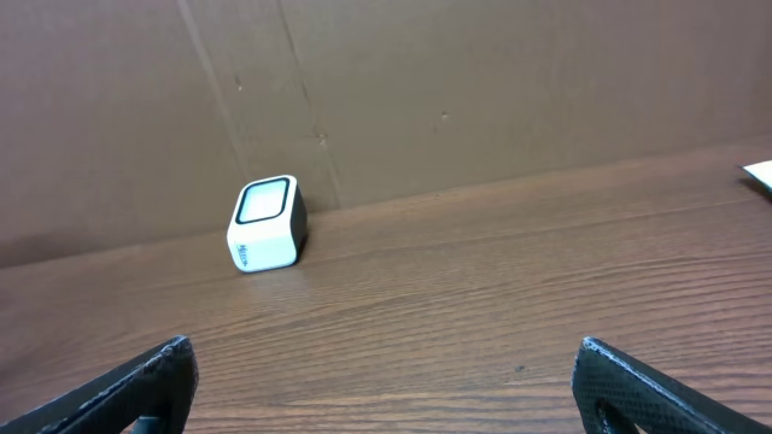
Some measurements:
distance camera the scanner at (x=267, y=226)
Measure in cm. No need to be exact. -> 51
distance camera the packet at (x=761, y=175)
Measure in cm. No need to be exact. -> 43
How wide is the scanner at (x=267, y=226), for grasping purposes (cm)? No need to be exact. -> 11
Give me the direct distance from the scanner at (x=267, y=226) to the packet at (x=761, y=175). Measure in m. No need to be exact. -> 0.58
